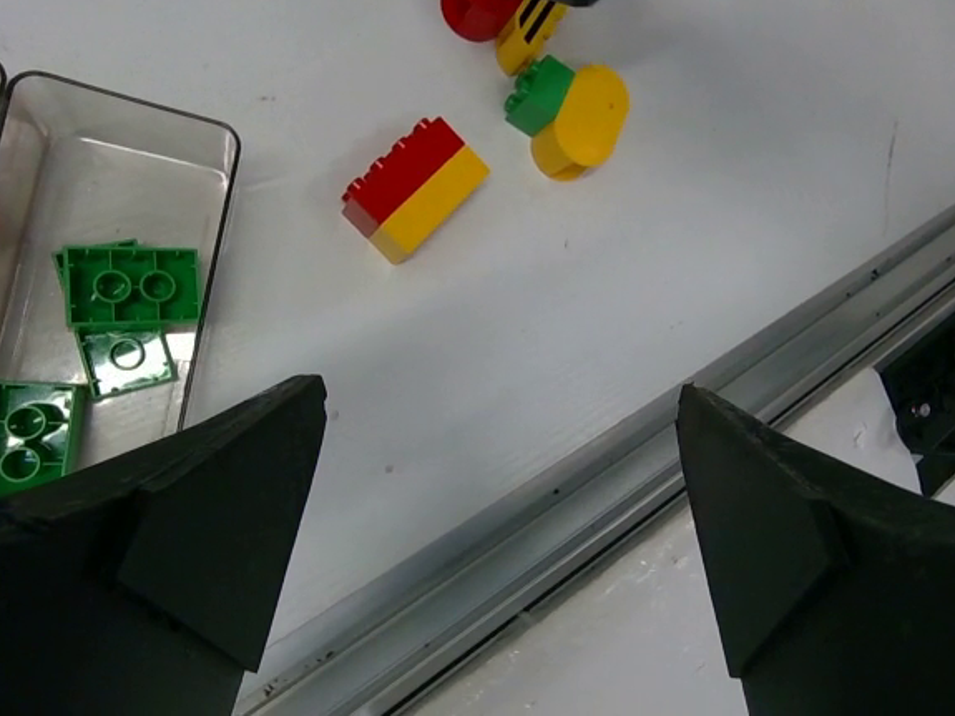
Width across the green brick at [543, 85], please.
=> 2.9 cm.
Depth reading at the red lego at [477, 10]?
=> 34.5 cm.
How long is the green brick at [543, 85] at its longest point?
=> 4.3 cm.
